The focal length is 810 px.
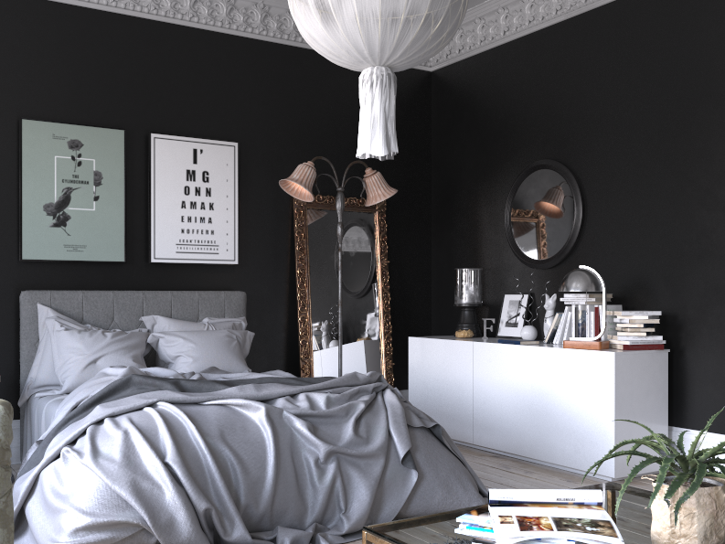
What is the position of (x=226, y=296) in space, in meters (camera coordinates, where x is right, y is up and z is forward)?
(-1.15, -0.21, 6.86)

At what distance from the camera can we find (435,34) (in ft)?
11.1

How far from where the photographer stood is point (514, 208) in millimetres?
7116

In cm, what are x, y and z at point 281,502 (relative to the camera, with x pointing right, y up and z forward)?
(-41, -117, 408)

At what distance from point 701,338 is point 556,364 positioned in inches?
39.4

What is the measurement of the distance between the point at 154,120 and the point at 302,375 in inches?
98.6

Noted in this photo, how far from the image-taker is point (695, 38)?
5622 millimetres

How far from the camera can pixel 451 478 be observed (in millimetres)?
4574

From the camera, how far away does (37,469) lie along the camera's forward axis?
13.2 feet

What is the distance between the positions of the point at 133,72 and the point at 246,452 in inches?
150

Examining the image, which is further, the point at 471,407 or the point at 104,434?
the point at 471,407

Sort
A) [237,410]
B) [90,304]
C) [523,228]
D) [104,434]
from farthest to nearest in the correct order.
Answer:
[523,228] > [90,304] > [237,410] > [104,434]

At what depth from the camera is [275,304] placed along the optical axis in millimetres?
7273

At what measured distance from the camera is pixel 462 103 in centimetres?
782

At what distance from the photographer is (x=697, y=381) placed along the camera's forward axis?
18.2 ft

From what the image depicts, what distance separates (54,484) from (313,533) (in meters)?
1.27

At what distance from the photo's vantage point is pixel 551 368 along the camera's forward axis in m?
5.82

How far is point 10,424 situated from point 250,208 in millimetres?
4859

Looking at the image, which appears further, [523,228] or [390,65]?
[523,228]

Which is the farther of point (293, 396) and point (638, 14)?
point (638, 14)

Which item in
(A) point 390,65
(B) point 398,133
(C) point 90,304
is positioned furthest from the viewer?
(B) point 398,133

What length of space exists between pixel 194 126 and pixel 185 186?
21.0 inches

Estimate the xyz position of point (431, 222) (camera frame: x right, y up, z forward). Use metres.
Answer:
(0.70, 0.50, 8.20)
